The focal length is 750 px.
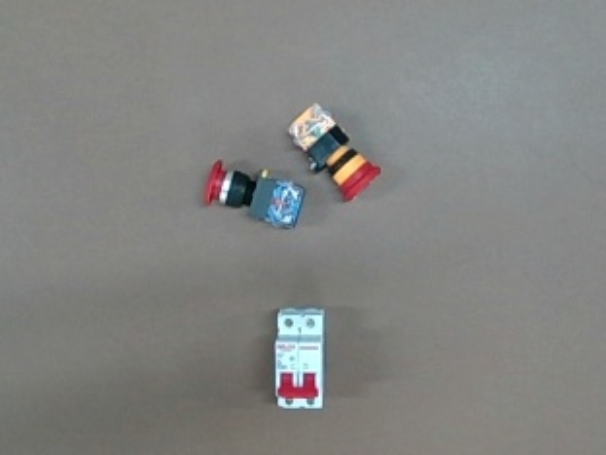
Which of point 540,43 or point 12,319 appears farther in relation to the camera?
point 12,319

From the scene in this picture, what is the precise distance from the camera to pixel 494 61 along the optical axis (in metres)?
0.61

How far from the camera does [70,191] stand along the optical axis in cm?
64.3

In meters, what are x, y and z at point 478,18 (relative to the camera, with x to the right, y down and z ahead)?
(0.142, -0.169, 0.611)

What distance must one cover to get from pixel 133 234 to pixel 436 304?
263mm

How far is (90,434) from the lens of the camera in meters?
0.66

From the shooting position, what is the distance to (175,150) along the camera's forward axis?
2.082ft

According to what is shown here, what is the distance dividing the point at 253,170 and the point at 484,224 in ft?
0.65

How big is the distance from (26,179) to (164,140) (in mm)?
123

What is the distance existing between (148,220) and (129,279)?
53 mm

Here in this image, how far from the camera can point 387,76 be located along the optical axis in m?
0.62

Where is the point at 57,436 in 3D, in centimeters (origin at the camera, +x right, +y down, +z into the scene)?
(-21.7, 18.5, 66.2)

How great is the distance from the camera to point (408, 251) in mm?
629

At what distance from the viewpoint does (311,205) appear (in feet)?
2.07

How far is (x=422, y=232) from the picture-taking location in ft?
2.06

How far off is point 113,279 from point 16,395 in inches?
5.44

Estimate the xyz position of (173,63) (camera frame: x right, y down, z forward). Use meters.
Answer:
(-0.106, -0.135, 0.629)

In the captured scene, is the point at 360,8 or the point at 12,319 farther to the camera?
the point at 12,319

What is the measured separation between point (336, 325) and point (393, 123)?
6.92 inches

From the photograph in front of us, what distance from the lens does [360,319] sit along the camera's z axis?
63.7 cm

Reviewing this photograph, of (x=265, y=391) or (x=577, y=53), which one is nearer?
(x=577, y=53)
